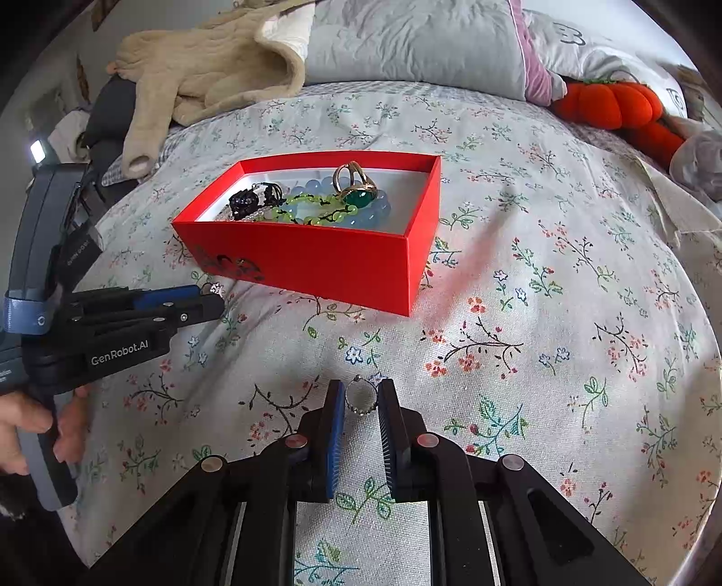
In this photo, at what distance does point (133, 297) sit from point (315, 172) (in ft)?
0.537

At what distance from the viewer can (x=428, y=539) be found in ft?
0.292

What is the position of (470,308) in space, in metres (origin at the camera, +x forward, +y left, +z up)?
(0.153, -0.063, 0.005)

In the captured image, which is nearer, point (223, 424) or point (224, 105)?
point (223, 424)

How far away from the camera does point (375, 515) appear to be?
0.319ft

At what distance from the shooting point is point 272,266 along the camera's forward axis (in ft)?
0.533

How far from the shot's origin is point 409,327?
15.1 centimetres

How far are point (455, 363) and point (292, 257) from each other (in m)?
0.105

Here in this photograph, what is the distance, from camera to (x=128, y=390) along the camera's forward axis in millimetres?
144

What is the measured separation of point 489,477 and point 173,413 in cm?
17.3

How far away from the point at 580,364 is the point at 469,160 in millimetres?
272

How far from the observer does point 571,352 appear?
13.1 cm

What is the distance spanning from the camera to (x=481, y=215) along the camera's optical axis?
0.204 metres

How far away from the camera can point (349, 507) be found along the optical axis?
0.100 m

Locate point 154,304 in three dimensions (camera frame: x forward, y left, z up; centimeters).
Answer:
(15.8, 14.9, 1.0)

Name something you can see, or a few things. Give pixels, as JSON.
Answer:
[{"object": "orange pumpkin plush", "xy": [608, 105]}, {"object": "beige blanket", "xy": [203, 67]}, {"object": "silver ring", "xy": [361, 396]}]

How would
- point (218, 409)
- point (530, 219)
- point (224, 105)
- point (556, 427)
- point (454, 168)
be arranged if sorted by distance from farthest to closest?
point (224, 105)
point (454, 168)
point (530, 219)
point (218, 409)
point (556, 427)

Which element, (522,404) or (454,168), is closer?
(522,404)
